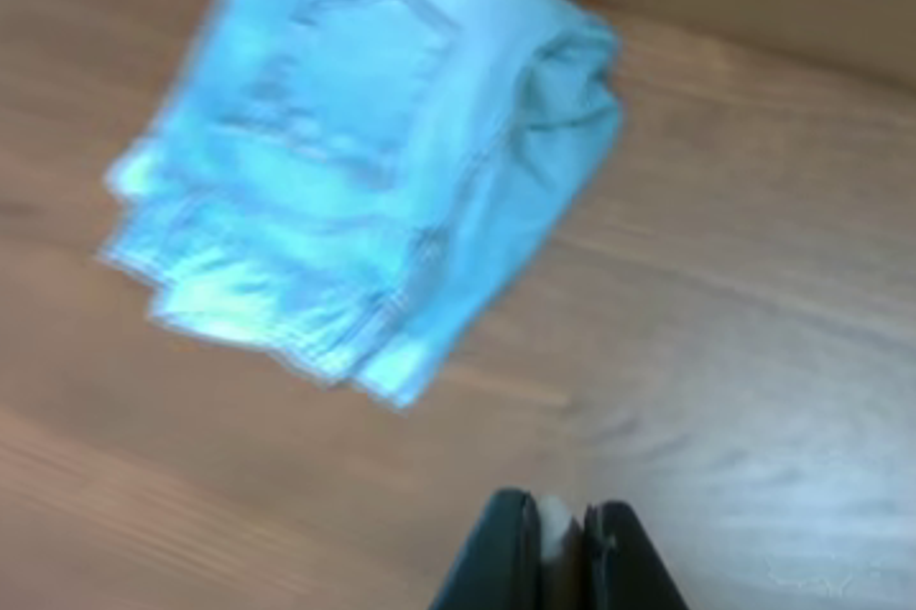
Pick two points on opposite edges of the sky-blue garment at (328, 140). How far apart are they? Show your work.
Actual size ~ 24.2 cm
Edges: (190, 57), (525, 259)
Apparent size = sqrt((525 - 190)**2 + (259 - 57)**2) = 391 px
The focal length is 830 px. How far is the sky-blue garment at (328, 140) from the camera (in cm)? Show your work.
Depth = focal length * actual size / apparent size = 830 * 24.2 / 391 = 51.4 cm
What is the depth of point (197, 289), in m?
0.462
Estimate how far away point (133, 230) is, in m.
0.463
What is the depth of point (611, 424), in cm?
47.3
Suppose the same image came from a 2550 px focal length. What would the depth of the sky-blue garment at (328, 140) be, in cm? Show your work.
Depth = focal length * actual size / apparent size = 2550 * 24.2 / 391 = 157.8 cm
